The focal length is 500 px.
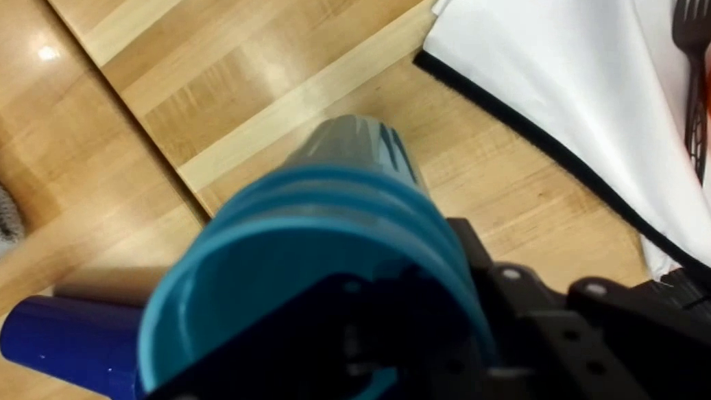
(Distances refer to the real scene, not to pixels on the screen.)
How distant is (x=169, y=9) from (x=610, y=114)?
0.345m

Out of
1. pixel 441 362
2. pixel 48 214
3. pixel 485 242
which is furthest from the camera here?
pixel 48 214

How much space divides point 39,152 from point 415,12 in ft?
1.160

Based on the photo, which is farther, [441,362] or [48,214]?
[48,214]

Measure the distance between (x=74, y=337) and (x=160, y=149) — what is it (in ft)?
0.595

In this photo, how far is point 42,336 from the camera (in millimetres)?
446

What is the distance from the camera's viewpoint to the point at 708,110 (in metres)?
0.355

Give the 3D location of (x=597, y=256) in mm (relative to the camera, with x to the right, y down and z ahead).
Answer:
(197, 46, 411)

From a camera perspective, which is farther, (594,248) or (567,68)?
(594,248)

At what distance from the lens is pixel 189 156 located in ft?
1.417

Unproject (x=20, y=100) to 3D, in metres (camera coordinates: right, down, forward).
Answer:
(-0.294, -0.087, 0.437)

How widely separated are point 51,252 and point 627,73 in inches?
20.67

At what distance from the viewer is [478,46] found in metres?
0.365

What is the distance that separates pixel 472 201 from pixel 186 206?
250mm

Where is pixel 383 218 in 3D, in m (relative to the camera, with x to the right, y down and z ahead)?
(0.006, 0.004, 0.112)

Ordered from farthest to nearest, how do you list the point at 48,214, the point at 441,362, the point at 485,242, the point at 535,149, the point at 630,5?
the point at 48,214
the point at 485,242
the point at 535,149
the point at 630,5
the point at 441,362

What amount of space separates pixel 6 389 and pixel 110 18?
17.01 inches

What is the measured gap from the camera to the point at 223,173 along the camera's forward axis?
1.418 ft

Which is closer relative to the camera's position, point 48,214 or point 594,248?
point 594,248

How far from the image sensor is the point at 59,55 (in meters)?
0.420

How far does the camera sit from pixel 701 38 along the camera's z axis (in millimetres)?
344

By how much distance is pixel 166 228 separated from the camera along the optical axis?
0.458 metres

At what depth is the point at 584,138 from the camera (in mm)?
377
